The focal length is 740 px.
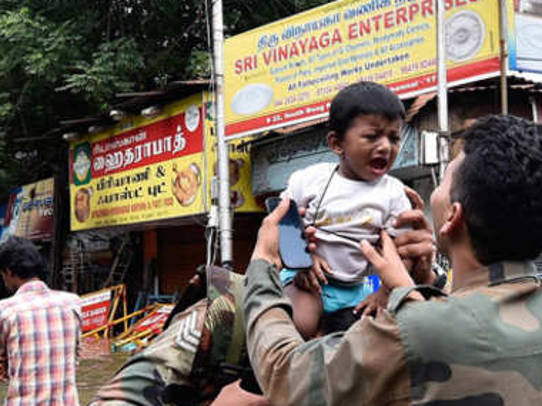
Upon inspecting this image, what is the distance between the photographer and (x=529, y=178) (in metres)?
1.46

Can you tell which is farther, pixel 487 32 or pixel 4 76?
pixel 4 76

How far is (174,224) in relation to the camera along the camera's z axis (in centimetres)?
1506

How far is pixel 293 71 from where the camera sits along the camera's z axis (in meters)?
11.8

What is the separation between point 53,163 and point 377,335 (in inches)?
763

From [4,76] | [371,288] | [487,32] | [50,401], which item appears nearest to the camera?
[371,288]

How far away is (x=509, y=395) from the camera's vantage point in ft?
4.54

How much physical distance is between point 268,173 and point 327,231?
11109 millimetres

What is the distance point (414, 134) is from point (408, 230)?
8.83m

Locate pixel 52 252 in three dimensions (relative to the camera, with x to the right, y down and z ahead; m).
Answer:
(-5.34, 1.25, 18.84)

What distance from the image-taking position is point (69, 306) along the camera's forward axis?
16.7ft

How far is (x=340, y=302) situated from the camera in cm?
196

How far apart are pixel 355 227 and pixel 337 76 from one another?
9.22 metres

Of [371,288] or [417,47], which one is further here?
[417,47]

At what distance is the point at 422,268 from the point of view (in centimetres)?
189

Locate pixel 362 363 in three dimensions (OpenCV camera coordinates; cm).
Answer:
(17, 31, 139)

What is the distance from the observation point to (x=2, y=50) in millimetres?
17278

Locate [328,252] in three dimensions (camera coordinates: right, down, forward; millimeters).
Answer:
(160, 138, 2038)

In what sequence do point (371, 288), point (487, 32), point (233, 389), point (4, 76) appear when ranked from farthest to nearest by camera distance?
point (4, 76) > point (487, 32) > point (371, 288) > point (233, 389)

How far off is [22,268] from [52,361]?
0.64 metres

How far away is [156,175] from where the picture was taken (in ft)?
48.2

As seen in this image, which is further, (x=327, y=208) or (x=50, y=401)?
(x=50, y=401)

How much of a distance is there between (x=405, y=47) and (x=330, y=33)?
56.1 inches
